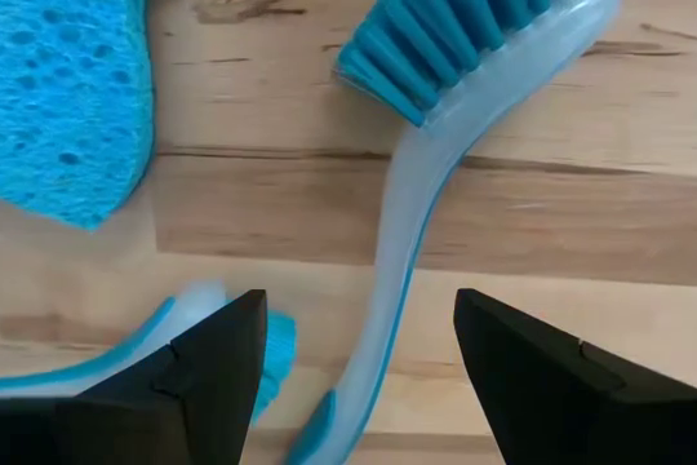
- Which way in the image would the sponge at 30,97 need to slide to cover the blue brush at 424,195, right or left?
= right
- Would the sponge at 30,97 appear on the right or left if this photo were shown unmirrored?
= left
